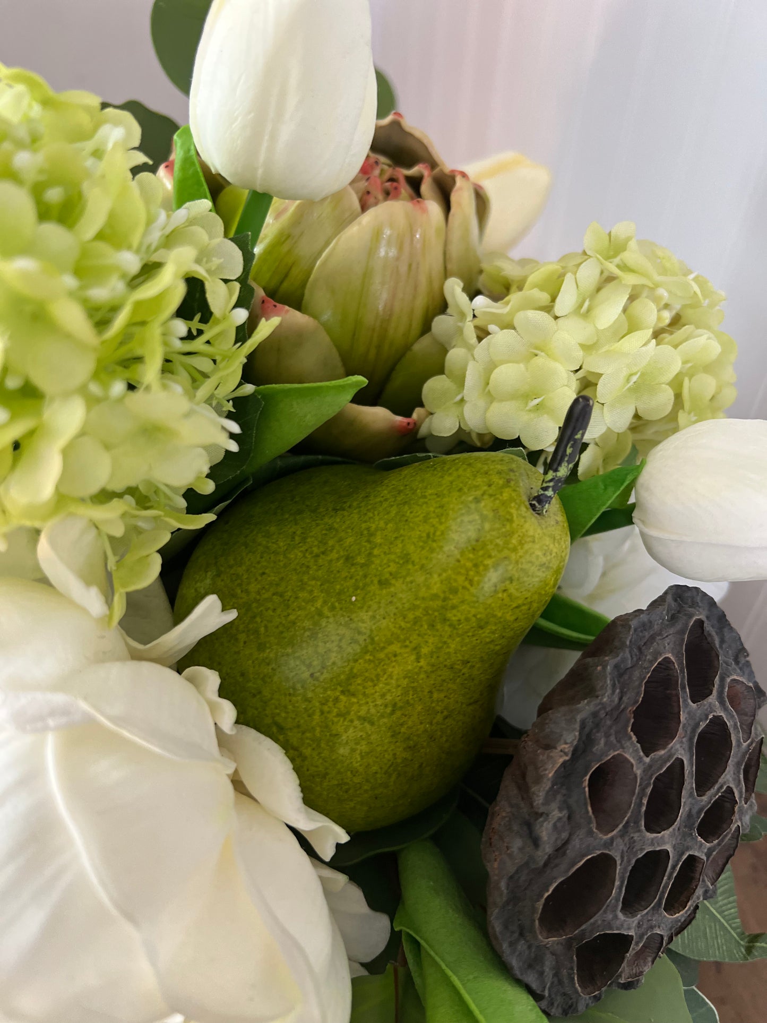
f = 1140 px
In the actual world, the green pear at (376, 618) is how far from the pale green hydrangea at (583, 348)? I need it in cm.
about 8.0 centimeters
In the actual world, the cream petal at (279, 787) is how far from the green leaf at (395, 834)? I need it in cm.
about 5.1 centimeters
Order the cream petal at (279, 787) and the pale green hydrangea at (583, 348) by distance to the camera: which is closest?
the cream petal
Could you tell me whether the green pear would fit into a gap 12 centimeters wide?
yes
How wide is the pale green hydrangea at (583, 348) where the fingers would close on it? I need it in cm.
about 6.9 centimeters
